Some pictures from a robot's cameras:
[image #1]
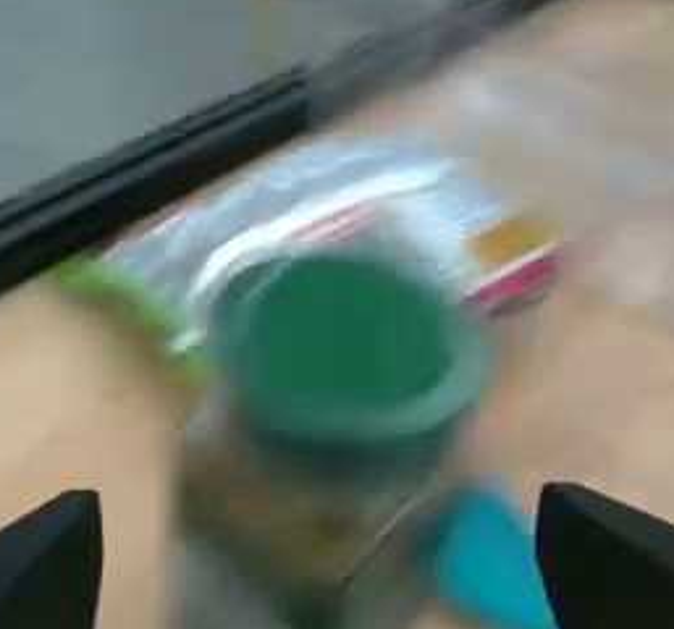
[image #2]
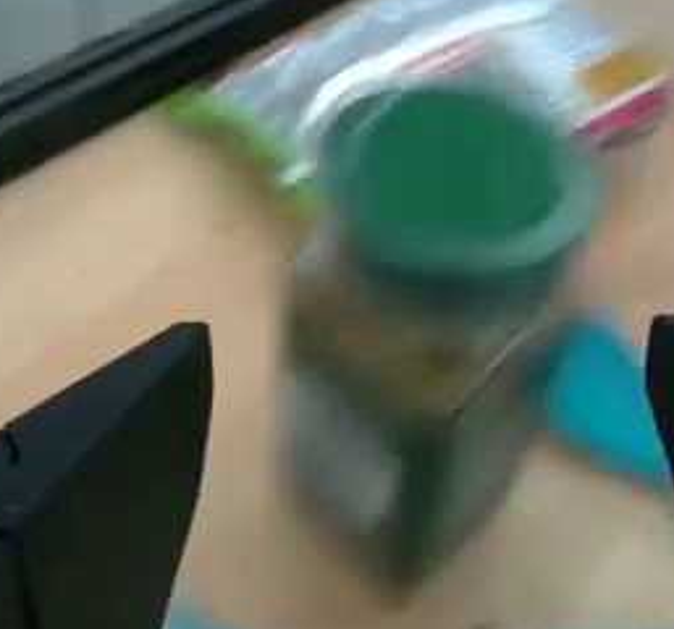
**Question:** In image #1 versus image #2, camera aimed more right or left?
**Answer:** right

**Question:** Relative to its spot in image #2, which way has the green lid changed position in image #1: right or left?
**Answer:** left

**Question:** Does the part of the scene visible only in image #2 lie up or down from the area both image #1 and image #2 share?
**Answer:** down

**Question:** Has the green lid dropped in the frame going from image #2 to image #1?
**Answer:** yes

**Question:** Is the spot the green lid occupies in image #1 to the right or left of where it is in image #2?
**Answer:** left

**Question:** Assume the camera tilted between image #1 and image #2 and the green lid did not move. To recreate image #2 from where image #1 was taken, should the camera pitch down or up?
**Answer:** down

